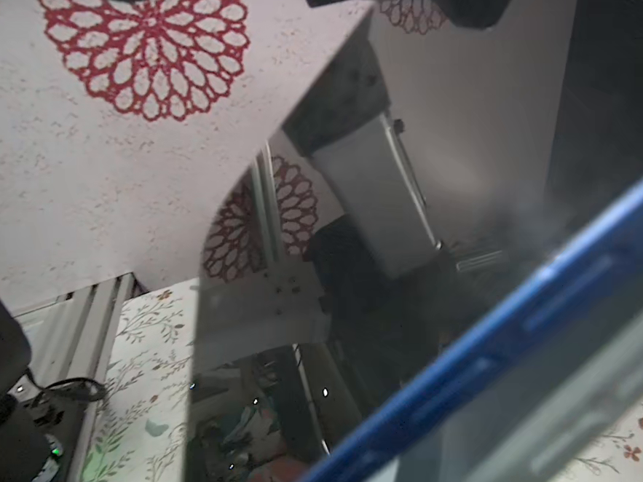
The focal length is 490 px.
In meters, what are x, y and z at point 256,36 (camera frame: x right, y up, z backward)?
(-0.073, 0.236, -0.645)

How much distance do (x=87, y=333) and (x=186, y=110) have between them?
0.899 ft

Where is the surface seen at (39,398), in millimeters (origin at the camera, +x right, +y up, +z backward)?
(-253, -138, -512)

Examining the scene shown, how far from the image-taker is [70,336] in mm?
627

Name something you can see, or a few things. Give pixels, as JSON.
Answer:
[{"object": "phone case", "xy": [634, 390]}]

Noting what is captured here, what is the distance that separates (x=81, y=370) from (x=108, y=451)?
138 mm

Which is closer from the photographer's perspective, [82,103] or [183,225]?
[82,103]

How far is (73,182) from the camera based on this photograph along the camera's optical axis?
0.68m

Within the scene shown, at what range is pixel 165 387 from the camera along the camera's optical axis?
50.0 centimetres

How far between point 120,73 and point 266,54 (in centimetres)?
16.8

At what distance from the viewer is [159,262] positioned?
73.8cm

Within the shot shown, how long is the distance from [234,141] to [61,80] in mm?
192

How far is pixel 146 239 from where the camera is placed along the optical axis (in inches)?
28.41

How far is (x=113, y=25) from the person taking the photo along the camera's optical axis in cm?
61.7

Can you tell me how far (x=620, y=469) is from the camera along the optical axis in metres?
0.29

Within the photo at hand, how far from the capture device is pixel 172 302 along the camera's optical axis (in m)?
0.64
